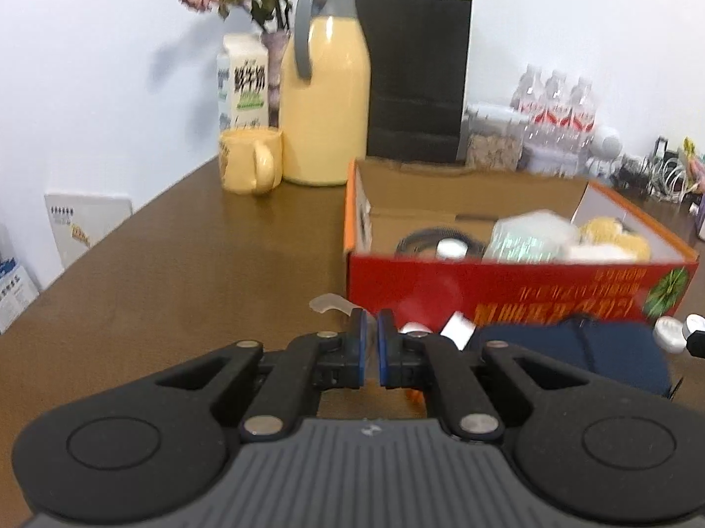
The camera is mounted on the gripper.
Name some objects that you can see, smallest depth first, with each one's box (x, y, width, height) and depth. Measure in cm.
- dark blue pouch: [467, 317, 203, 79], 18.3 cm
- red cardboard box: [344, 159, 354, 172], 45.3 cm
- yellow mug: [219, 128, 63, 66], 47.8 cm
- milk carton: [217, 33, 52, 97], 54.8 cm
- flower vase: [261, 29, 29, 98], 57.6 cm
- clear plastic container: [466, 106, 60, 65], 63.1 cm
- clear plastic container: [519, 142, 66, 35], 64.2 cm
- plastic water bottle: [569, 77, 29, 72], 68.4 cm
- plastic water bottle: [518, 69, 26, 74], 68.7 cm
- plastic water bottle: [531, 70, 35, 77], 69.2 cm
- plastic water bottle: [559, 77, 32, 71], 69.2 cm
- plastic water bottle: [510, 64, 31, 46], 69.2 cm

